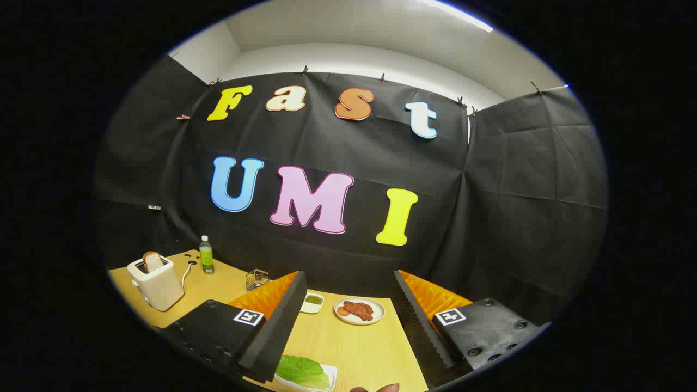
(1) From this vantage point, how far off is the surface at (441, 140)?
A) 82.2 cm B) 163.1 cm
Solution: A
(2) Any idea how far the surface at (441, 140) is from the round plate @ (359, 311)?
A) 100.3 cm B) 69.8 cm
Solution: A
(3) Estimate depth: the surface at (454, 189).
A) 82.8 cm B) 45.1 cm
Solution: A
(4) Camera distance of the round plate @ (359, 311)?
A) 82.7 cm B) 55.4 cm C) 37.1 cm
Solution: B
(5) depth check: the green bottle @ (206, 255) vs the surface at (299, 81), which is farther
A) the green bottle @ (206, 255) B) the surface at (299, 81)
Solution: B
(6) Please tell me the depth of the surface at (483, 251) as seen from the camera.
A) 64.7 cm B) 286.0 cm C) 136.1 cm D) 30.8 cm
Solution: A
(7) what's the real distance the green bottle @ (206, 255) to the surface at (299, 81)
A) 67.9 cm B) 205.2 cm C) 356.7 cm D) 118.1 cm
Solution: D
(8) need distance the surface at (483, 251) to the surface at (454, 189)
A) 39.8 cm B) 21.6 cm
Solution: A
